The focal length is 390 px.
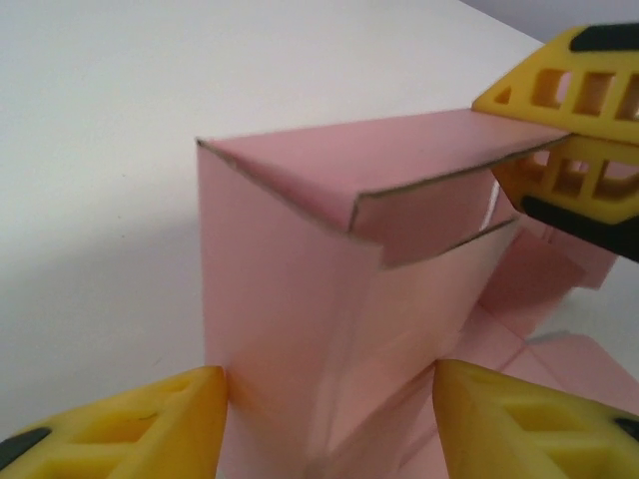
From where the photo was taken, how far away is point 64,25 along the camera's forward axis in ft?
0.980

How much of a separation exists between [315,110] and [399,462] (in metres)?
0.239

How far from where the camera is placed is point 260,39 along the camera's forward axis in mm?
353

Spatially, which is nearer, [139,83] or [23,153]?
[23,153]

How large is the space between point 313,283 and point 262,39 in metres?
0.353

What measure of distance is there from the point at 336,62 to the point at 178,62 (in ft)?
0.459

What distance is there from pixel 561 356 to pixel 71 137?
11.42 inches

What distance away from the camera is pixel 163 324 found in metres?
0.166

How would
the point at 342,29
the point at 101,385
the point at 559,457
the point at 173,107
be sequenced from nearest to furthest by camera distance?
the point at 559,457
the point at 101,385
the point at 173,107
the point at 342,29

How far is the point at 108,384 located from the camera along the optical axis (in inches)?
5.77

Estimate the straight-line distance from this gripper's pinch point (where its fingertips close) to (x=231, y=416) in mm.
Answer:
28

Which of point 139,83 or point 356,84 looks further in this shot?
point 356,84

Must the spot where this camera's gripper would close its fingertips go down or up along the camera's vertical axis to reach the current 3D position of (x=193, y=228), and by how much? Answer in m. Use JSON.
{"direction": "up", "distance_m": 0.040}

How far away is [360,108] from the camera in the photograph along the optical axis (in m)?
0.313

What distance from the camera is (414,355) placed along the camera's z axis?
87 millimetres

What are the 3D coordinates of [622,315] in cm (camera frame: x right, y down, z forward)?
(18.0, 4.5, 22.8)

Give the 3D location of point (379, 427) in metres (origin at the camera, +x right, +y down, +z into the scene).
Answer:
(0.016, 0.047, 0.097)

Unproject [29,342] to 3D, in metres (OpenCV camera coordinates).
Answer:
(-0.111, 0.040, 0.150)

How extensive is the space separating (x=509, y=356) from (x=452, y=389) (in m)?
0.127

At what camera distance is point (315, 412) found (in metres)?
0.073

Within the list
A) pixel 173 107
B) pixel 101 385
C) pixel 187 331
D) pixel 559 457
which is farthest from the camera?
pixel 173 107

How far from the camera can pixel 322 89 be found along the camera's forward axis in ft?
1.051

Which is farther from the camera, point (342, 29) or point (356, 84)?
point (342, 29)

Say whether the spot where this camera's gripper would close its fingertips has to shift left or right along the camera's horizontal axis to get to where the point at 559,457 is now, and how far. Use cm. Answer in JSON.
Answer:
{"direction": "right", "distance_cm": 3.4}

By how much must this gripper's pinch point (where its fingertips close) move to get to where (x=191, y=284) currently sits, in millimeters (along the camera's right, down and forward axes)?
(-60, -14, 88)

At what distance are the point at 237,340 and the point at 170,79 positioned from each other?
0.259m

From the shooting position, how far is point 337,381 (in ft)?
0.222
